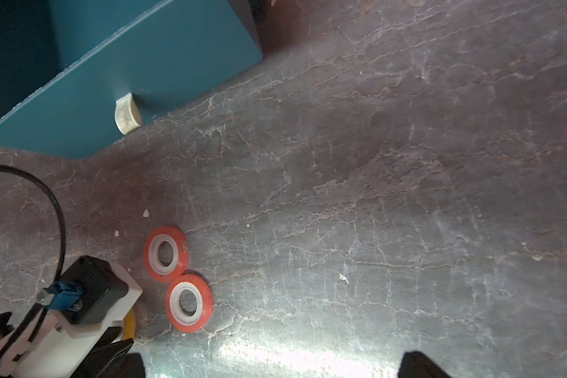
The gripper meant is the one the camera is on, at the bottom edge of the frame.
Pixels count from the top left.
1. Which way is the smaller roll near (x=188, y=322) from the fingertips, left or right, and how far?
Lining my fingers up with the smaller roll near (x=188, y=322) takes a sideways move of 8.0 centimetres left.
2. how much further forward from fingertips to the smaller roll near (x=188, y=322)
The axial distance from the jaws to the smaller roll near (x=188, y=322) is 13.9 centimetres.
